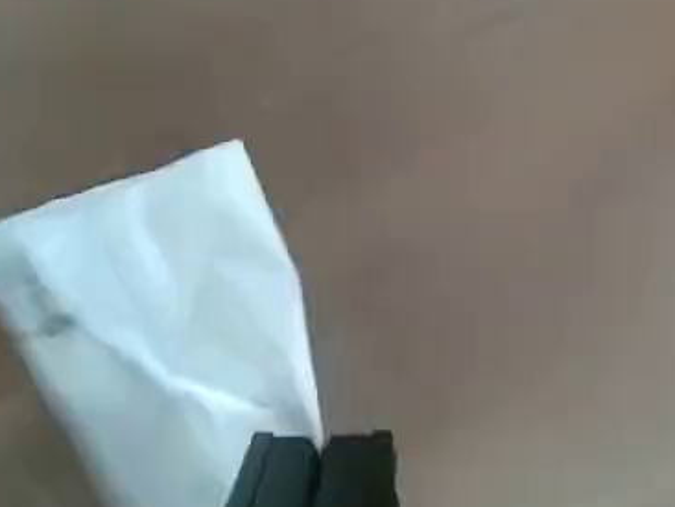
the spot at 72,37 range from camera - 201 millimeters
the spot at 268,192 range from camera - 239 millimeters
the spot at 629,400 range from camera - 344 millimeters
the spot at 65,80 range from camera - 205 millimeters
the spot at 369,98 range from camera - 235 millimeters
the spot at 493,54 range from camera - 241 millimeters
